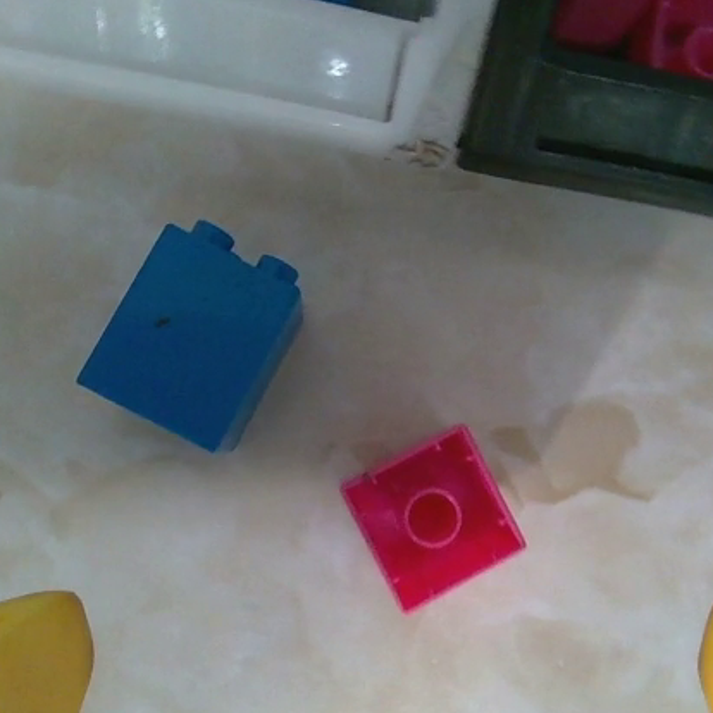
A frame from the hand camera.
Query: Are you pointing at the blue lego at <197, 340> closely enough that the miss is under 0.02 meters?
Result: no
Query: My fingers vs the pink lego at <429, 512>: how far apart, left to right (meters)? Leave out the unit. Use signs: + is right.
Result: 0.008
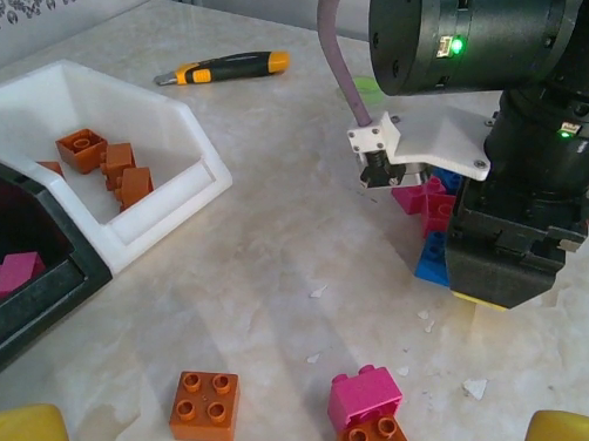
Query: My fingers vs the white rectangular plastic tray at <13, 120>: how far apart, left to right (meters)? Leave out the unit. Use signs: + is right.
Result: -0.224
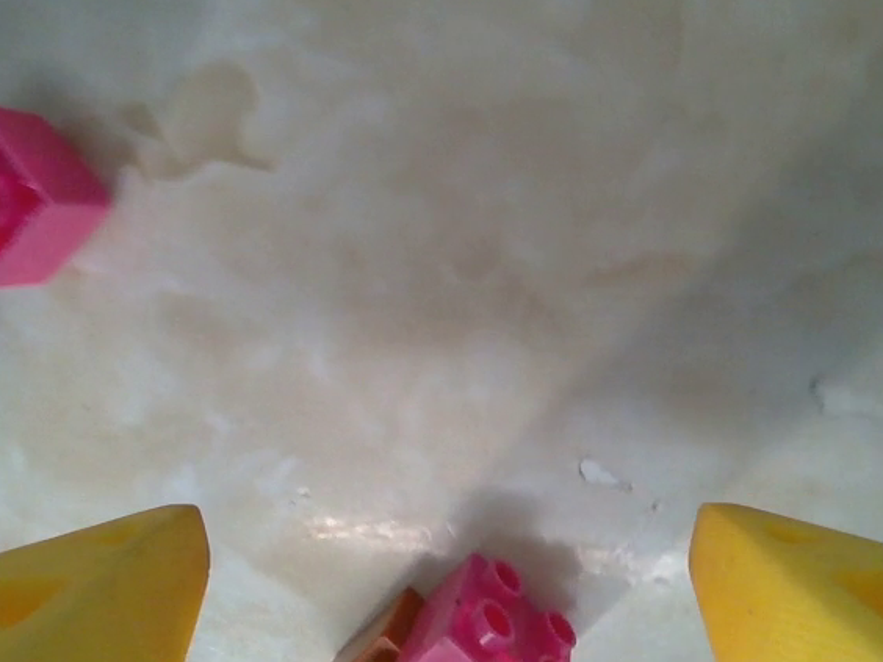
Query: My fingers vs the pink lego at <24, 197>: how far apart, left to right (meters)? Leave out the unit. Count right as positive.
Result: -0.099
